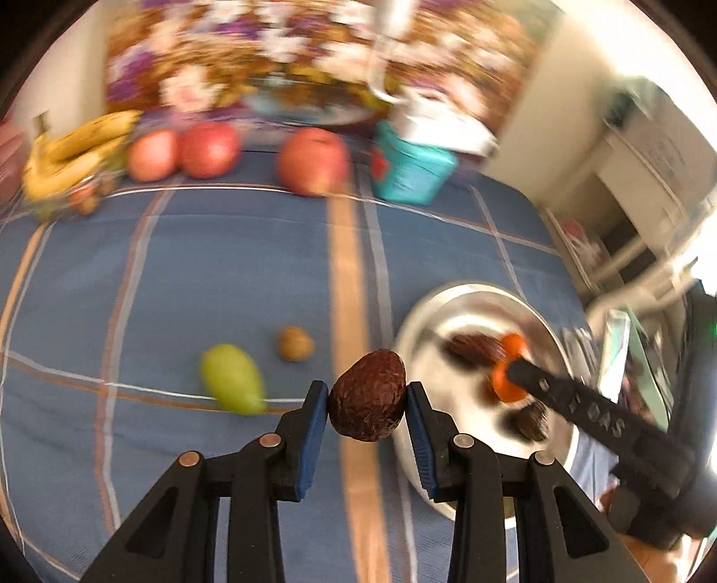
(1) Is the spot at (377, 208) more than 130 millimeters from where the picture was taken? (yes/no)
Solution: Yes.
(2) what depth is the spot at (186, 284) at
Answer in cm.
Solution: 19.9 centimeters.
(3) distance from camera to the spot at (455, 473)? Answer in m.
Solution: 0.064 meters.
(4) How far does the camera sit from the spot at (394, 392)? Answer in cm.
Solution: 11.5 centimeters.
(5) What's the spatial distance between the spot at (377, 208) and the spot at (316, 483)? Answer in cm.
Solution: 28.2 centimeters.
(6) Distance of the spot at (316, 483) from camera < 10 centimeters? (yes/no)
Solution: No.
